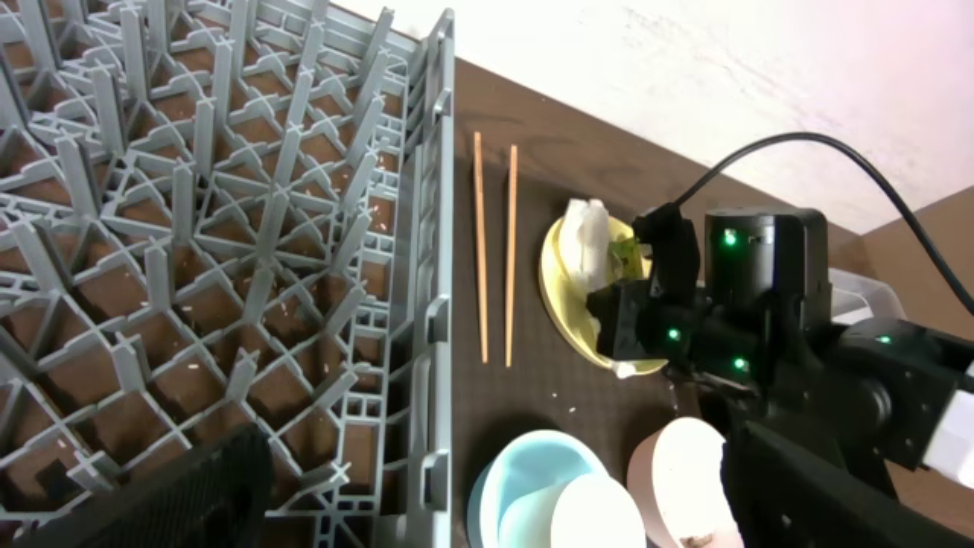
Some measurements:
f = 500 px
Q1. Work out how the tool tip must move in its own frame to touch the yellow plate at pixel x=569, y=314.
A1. right by 77 millimetres, down by 175 millimetres and forward by 345 millimetres

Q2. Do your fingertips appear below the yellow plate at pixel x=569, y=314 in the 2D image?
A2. yes

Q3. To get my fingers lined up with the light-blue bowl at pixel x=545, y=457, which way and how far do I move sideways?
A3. right by 42 millimetres

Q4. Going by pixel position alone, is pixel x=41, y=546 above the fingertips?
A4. no

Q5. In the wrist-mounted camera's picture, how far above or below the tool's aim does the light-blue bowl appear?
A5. down by 220 millimetres

